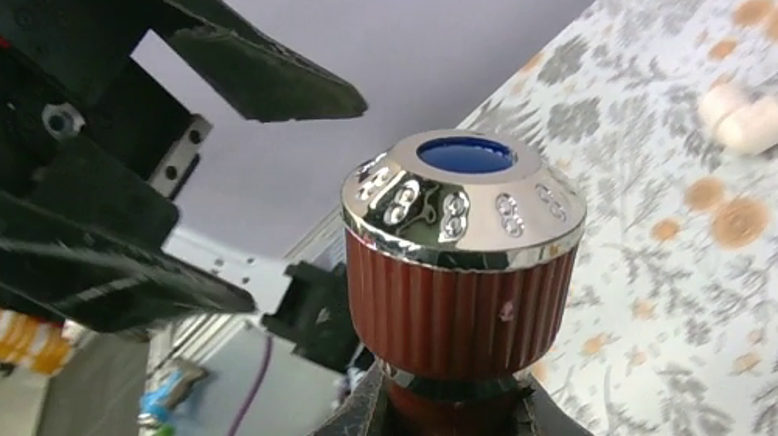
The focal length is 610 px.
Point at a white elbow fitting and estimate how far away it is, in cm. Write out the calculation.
Position in the image: (747, 124)
Edges: (736, 151), (752, 101)
Apparent span = √((752 − 736)² + (151 − 101)²) = 52 px
Real span ≈ 3.6 cm
Depth = focal length × real span / apparent span = 610 × 3.6 / 52 = 42.2 cm
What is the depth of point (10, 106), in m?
0.21
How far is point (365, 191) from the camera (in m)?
0.09
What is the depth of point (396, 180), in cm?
8.7
